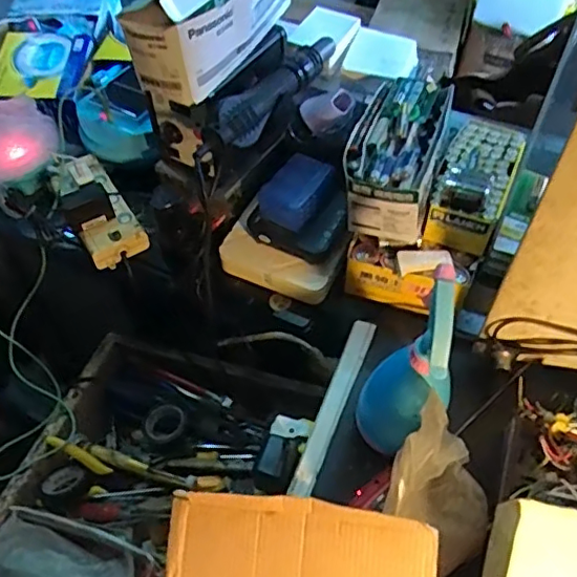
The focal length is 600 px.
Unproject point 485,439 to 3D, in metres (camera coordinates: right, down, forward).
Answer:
(0.215, 0.164, 0.657)

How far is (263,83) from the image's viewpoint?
0.67 m

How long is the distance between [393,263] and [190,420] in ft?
1.11

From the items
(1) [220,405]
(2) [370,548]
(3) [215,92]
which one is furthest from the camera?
(1) [220,405]

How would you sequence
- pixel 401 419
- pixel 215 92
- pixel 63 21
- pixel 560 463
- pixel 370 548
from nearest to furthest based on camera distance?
pixel 370 548 < pixel 560 463 < pixel 401 419 < pixel 215 92 < pixel 63 21

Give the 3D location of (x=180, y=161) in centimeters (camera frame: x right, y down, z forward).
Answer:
(-13.5, -16.0, 75.8)

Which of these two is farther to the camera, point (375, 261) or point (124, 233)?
point (124, 233)

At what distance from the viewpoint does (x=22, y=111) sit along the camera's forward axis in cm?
84.1

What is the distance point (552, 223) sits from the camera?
1.585 ft

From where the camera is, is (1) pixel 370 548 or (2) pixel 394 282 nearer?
(1) pixel 370 548

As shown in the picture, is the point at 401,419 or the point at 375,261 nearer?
the point at 401,419

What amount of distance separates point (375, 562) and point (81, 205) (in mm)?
546

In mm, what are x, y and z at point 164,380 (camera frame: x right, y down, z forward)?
(-173, 127, 836)

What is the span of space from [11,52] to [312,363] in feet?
2.20

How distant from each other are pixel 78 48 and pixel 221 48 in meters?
0.41

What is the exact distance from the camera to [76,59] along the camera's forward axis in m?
0.93

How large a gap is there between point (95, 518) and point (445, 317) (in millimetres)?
513

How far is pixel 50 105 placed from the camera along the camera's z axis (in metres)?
0.91

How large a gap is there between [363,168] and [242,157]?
178 mm

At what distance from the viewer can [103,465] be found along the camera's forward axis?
0.77 meters

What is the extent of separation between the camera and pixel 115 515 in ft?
2.40

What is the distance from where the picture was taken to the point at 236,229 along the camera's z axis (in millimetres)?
752

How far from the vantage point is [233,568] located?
423 millimetres
